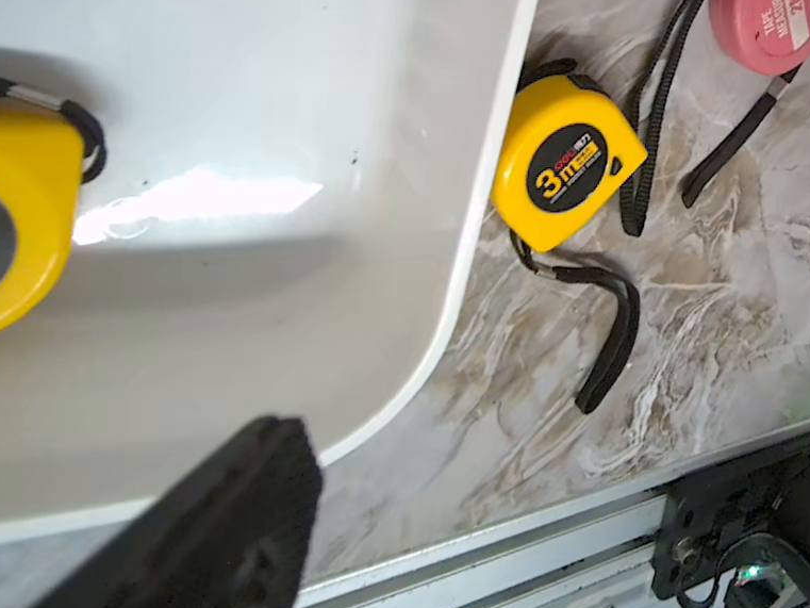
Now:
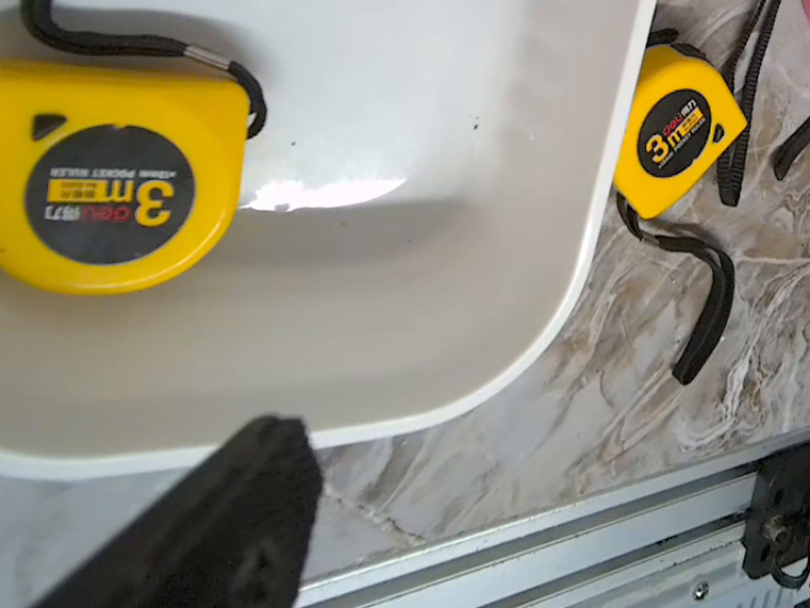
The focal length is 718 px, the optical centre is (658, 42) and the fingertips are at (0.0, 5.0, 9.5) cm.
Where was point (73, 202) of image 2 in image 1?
out of view
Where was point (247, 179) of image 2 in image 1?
[86, 224]
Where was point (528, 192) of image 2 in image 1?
[405, 226]
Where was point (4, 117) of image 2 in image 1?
out of view
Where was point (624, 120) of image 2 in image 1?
[498, 152]
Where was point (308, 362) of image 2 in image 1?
[164, 414]
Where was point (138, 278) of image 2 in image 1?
out of view
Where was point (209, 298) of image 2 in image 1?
[42, 350]
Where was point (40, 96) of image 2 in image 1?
out of view
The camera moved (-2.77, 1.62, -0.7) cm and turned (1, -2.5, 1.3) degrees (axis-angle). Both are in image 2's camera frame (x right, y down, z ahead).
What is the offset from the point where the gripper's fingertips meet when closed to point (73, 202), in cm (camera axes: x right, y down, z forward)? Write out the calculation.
Match in image 1: out of view, so can't triangulate
Depth by eye: about 17.9 cm
Right of the camera: about -14.6 cm
Down from the camera: about 3.7 cm
Offset = (right, down, depth) - fingertips = (-14.6, 3.7, 17.9) - (0.0, 5.0, 9.5) = (-14.6, -1.3, 8.4) cm
Would closing now pinch that exact spot? no
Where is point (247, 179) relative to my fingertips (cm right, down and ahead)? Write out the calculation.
Match in image 1: (86, 224)
Lens distortion: small
Without the rotation = (86, 224) rotated by (-1, 2.5, -1.3) degrees = (137, 243)
Parallax in x = 137 - 247 = -110 px
Pixels from centre = 137 - 658 = -521 px
Depth = (focal length * move right - pixels from centre * move ahead) / parallax = (718 * (-2.77) - (-521) * (-0.7)) / (-110) = (-1988.86 - 364.7) / (-110) = -2353.56 / (-110) = 21.4 cm
Right of the camera: about -12.2 cm
Down from the camera: about 3.8 cm
Offset = (right, down, depth) - fingertips = (-12.2, 3.8, 21.4) - (0.0, 5.0, 9.5) = (-12.2, -1.2, 11.9) cm
Would closing now pinch that exact spot? no
